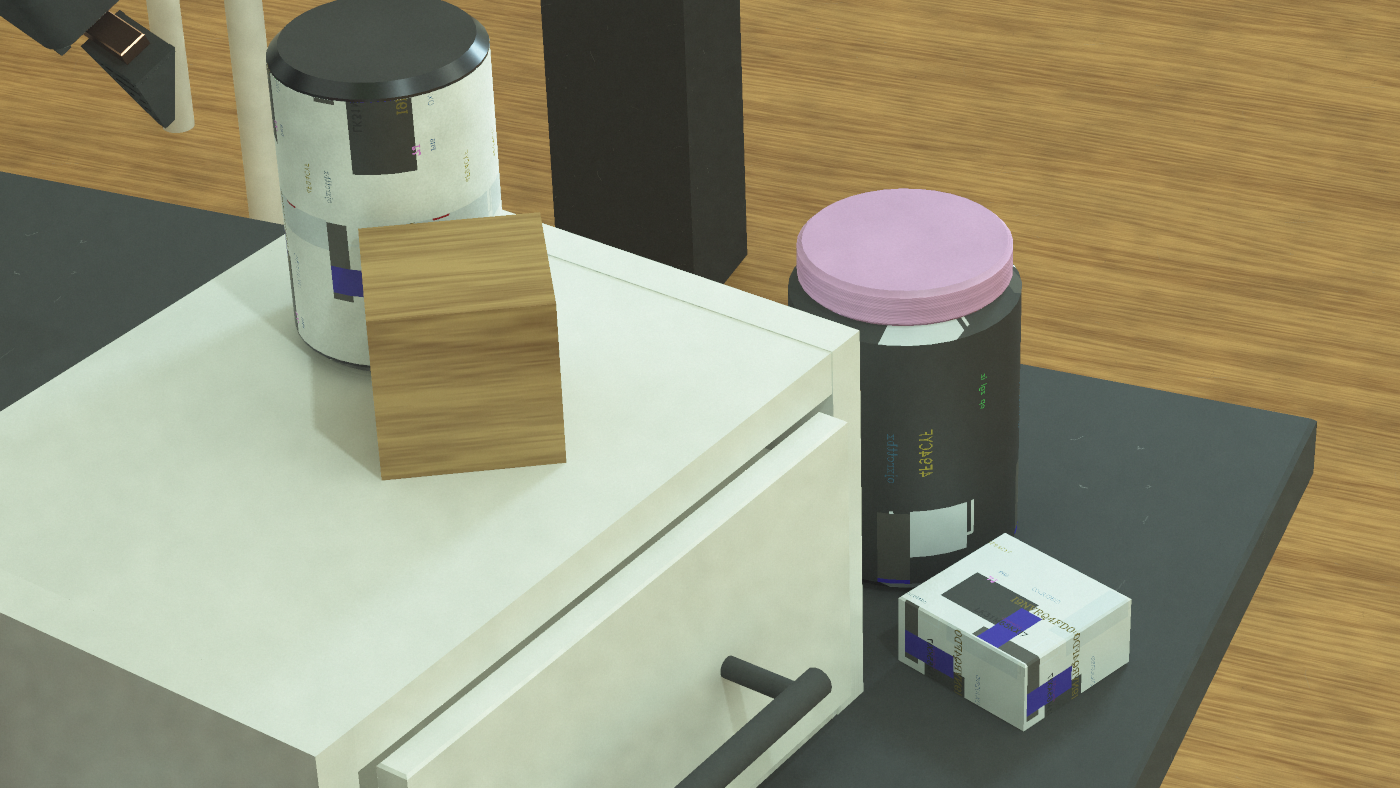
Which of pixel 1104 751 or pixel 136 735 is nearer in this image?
pixel 136 735

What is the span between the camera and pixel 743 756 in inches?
43.68

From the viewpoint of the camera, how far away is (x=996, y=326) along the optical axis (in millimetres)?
1270

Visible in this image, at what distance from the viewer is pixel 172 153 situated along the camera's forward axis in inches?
117.68

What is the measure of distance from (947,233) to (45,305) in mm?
450

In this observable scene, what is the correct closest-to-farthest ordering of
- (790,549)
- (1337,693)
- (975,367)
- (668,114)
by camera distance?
(790,549) < (975,367) < (1337,693) < (668,114)

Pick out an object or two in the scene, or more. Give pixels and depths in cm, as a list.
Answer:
- can (374, 144): 112.2 cm
- box (1014, 630): 124.7 cm

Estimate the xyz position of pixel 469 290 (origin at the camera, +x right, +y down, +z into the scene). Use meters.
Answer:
(-0.073, -0.033, 1.100)

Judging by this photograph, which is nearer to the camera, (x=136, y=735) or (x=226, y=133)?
(x=136, y=735)

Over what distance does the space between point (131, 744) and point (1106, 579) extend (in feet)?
1.40

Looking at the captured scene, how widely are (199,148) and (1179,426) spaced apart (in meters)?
1.72

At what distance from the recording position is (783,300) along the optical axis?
2.75m

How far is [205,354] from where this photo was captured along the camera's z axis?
1.19 m

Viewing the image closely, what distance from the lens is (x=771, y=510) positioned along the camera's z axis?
114.9 cm

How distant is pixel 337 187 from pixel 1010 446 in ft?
1.01

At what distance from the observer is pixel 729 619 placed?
3.763 ft

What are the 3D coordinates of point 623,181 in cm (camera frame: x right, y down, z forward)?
(-5.9, -16.4, 267.8)

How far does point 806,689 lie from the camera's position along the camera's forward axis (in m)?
1.14
